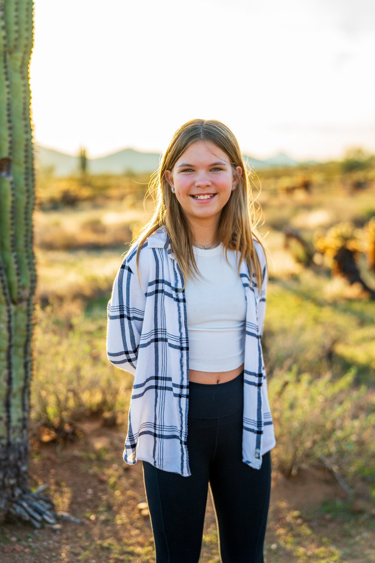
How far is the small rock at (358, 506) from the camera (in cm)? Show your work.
Endpoints: (351, 509), (367, 509)
Real size ≈ 10.7 cm
Size in pixels = 367 - 351 = 16 px
Focal length ≈ 530 px
Depth = focal length * real size / size in pixels = 530 * 10.7 / 16 = 354.4 cm
